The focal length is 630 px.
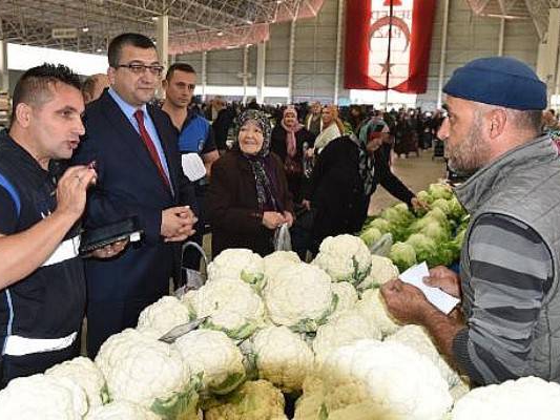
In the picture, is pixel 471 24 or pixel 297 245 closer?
pixel 297 245

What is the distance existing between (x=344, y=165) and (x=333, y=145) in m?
0.18

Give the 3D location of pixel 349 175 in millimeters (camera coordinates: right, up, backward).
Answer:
(530, 261, -4798)

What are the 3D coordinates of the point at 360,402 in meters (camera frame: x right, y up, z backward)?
(0.15, -0.35, -1.15)

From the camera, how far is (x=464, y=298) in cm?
149

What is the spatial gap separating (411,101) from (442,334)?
31889 mm

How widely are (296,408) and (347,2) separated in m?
28.1

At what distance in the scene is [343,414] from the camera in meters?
1.13

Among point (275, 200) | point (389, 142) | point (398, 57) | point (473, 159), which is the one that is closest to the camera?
point (473, 159)

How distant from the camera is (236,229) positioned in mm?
3204

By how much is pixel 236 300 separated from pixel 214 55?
111ft

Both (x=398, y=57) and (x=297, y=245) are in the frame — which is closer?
(x=297, y=245)

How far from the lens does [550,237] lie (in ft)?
3.97

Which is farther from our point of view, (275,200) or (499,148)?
(275,200)

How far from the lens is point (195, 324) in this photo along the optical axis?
4.95 ft

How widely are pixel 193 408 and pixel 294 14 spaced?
3027cm

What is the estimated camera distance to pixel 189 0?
24696 millimetres

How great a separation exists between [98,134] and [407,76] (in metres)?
27.3

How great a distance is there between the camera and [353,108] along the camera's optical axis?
31.5ft

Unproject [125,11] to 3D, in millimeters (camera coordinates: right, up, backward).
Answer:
(-6571, 8469, -26507)

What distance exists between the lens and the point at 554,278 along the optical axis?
123cm

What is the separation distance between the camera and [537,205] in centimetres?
123

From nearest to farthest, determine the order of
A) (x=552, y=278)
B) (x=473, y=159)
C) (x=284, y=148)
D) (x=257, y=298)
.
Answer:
1. (x=552, y=278)
2. (x=473, y=159)
3. (x=257, y=298)
4. (x=284, y=148)
